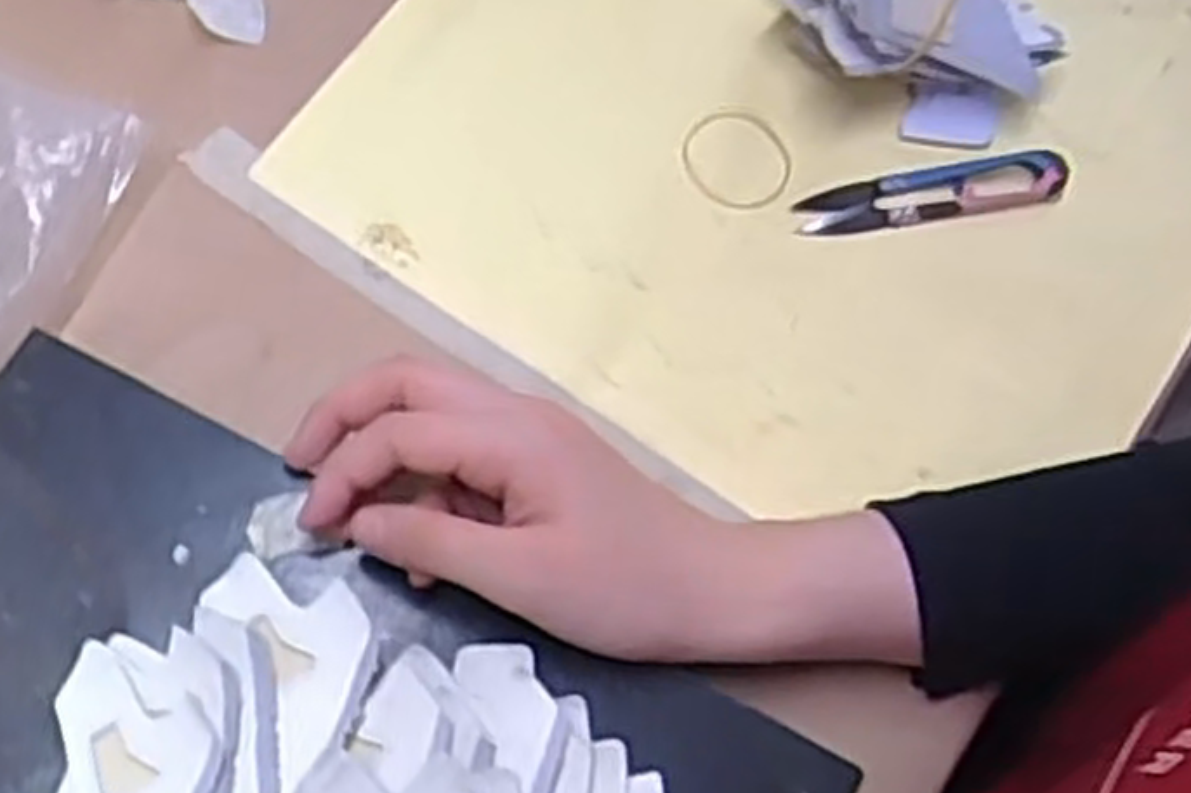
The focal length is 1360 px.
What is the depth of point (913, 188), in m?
0.51
